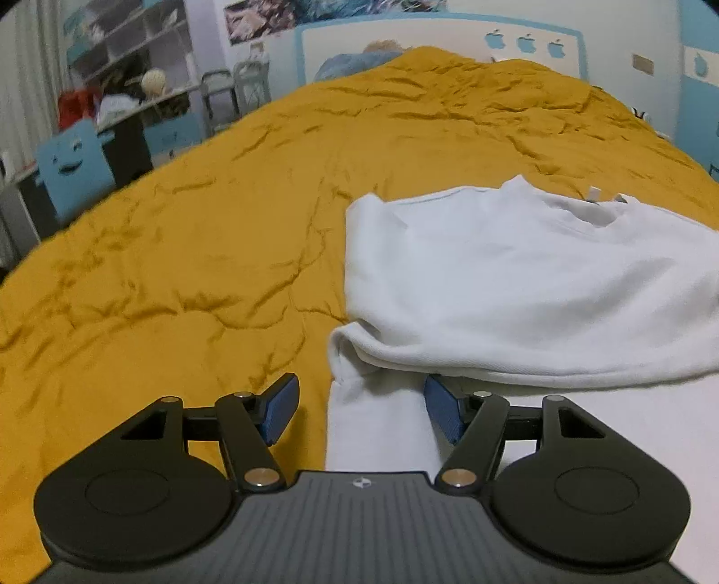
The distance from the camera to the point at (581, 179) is 42.1 cm.
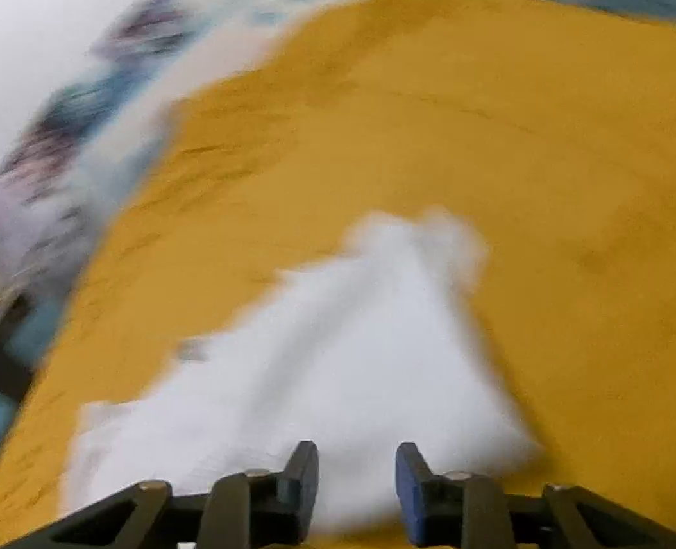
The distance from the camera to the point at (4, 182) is 204.6 cm.
